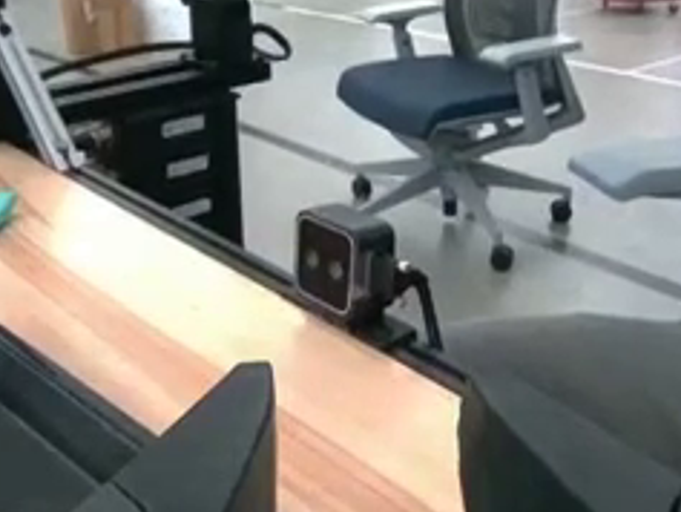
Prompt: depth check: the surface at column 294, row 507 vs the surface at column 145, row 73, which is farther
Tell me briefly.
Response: Probably the surface at column 145, row 73.

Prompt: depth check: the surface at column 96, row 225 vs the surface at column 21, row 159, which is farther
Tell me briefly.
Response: Probably the surface at column 21, row 159.

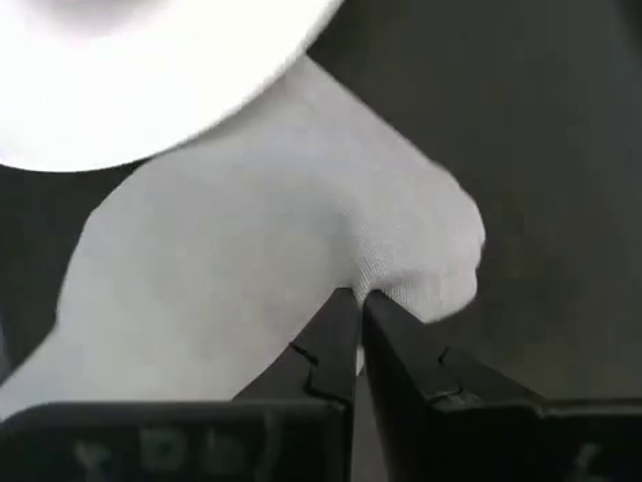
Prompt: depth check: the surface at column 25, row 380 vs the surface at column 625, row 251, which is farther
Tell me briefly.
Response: Probably the surface at column 25, row 380.

